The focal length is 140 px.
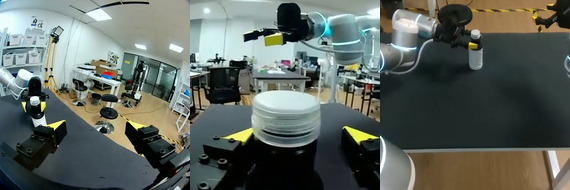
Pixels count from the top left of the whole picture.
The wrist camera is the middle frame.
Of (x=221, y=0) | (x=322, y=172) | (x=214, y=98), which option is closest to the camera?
(x=322, y=172)

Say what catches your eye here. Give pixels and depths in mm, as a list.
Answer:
- bottle (283, 178): 80 mm

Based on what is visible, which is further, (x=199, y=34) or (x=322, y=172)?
(x=199, y=34)

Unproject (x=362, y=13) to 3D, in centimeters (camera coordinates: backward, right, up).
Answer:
(-282.7, 194.0, 200.8)

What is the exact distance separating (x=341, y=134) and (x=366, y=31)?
53.2 cm

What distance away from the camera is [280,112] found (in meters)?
0.076

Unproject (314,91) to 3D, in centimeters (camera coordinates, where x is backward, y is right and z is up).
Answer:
(-415.4, 86.1, 10.1)

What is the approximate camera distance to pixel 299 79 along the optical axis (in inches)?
64.91

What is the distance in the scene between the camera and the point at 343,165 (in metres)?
0.269

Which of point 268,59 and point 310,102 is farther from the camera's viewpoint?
point 268,59

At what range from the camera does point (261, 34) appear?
1.148ft

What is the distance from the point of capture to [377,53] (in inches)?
168.09

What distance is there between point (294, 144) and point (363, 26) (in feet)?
2.444

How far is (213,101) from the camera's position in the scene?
1.568 meters

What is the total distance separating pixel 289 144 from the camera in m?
0.077

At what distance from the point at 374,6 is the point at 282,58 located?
281.9 centimetres

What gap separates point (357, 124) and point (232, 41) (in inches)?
149.27

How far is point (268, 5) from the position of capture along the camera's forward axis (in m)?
2.664
